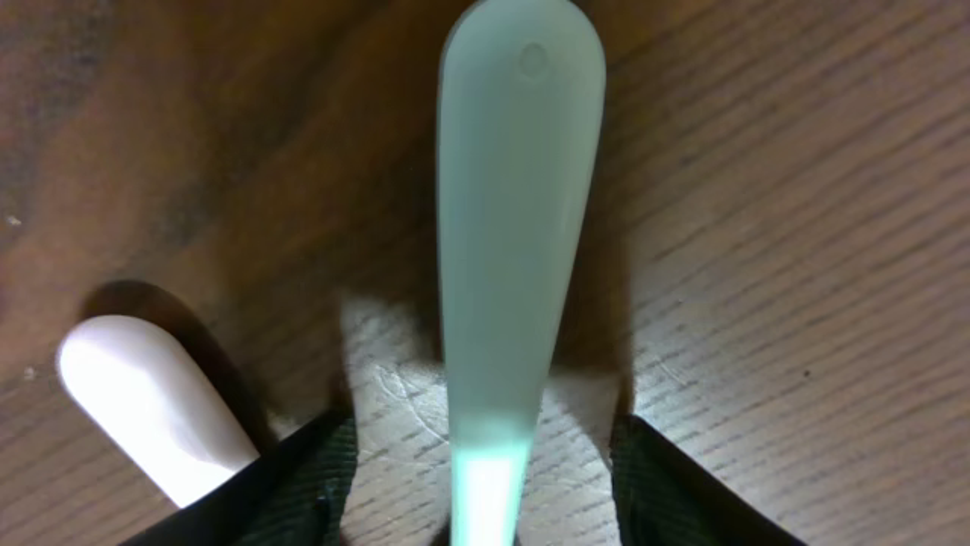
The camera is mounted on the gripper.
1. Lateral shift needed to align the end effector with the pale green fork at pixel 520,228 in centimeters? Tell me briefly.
Approximately 0.6 cm right.
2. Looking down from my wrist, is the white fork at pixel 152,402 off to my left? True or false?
True
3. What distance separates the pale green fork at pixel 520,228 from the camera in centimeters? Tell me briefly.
About 7.6 cm.
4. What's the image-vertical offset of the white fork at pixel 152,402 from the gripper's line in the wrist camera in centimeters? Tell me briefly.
A correction of 1.4 cm up.
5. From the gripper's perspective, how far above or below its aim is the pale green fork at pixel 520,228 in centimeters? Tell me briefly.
Jog 4.5 cm up.
